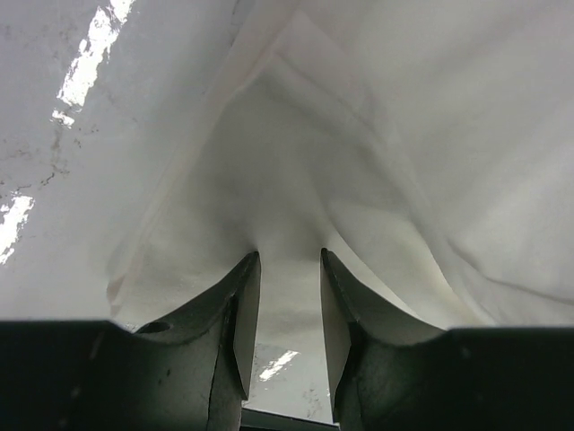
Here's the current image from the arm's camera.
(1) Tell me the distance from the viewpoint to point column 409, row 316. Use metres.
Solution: 0.083 m
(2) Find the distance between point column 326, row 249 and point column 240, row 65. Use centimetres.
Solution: 8.1 cm
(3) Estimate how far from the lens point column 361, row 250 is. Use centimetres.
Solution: 16.2 cm
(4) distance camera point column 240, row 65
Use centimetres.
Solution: 10.7 cm
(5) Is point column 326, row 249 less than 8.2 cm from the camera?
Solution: no
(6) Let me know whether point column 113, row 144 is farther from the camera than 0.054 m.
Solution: yes
